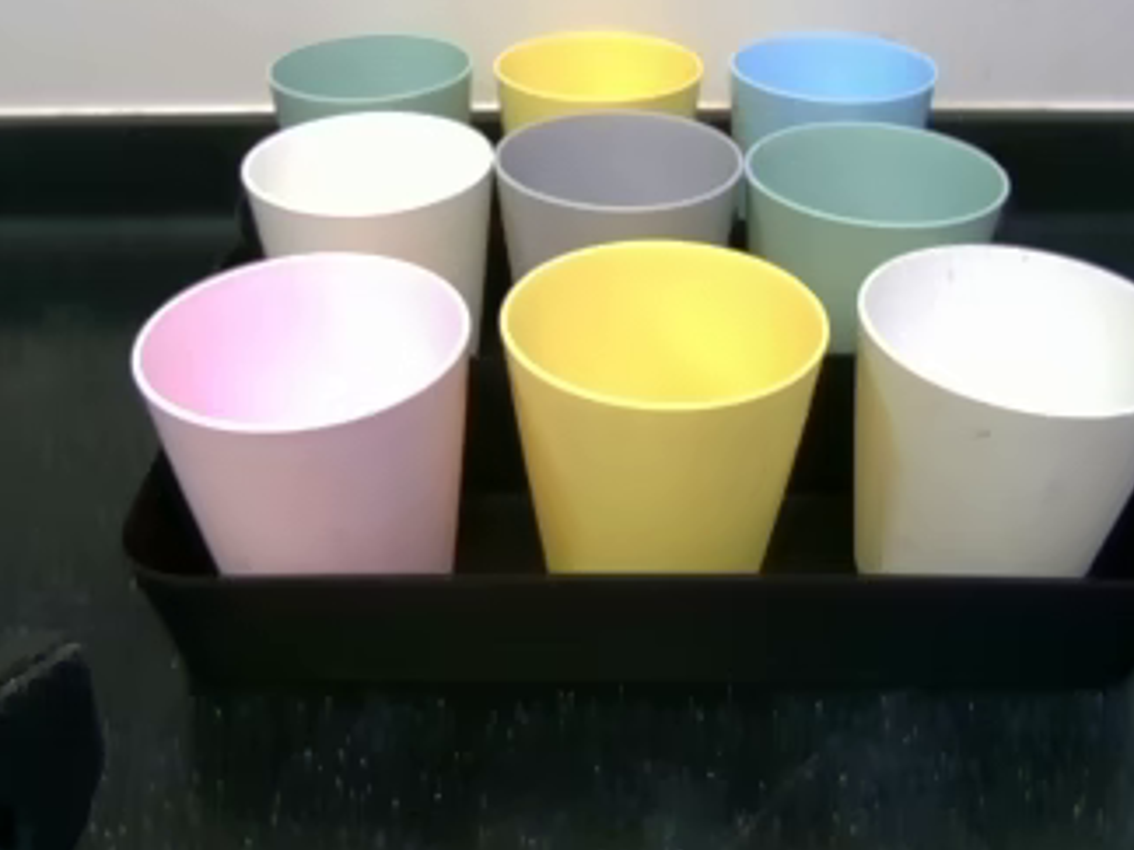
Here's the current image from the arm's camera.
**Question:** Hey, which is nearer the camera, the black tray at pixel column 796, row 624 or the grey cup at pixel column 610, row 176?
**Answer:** the black tray

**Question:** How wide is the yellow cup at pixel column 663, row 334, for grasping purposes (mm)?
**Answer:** 64mm

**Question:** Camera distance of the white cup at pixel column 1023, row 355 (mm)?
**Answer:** 288mm

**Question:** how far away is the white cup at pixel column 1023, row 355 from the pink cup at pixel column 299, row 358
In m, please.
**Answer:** 0.186m

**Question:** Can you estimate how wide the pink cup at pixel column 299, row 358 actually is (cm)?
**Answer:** 6.7cm

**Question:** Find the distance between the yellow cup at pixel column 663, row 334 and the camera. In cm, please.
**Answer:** 29.9cm

